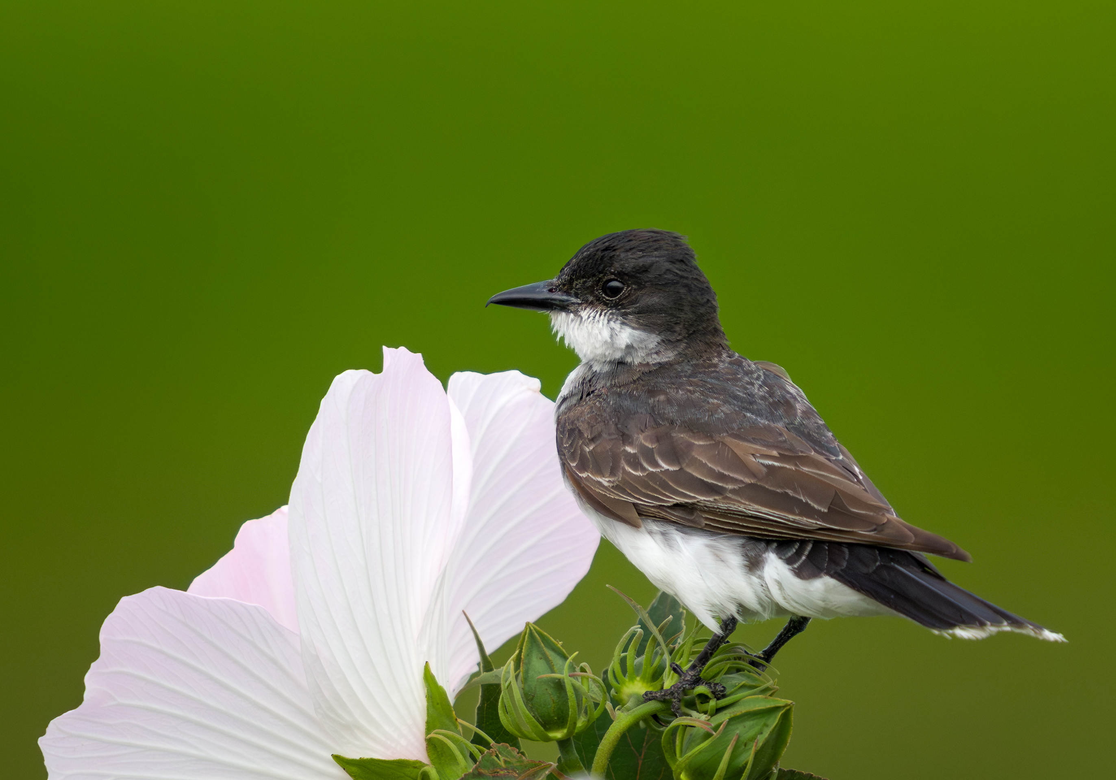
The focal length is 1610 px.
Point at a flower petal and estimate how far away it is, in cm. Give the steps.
Location: (376, 553)
Edges: (366, 755), (386, 349)
Size in the image = √((386 - 366)² + (755 - 349)²) = 406 px
True size ≈ 9.5 cm
Distance = focal length · true size / size in the image = 1610 · 9.5 / 406 = 37.7 cm
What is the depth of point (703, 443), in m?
0.558
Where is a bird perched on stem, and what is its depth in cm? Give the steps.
Location: (725, 462)
Edges: (547, 284), (958, 636)
Size in the image = √((958 - 547)² + (636 - 284)²) = 541 px
True size ≈ 18.5 cm
Distance = focal length · true size / size in the image = 1610 · 18.5 / 541 = 55.1 cm
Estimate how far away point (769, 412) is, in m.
0.570
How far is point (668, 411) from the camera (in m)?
0.586
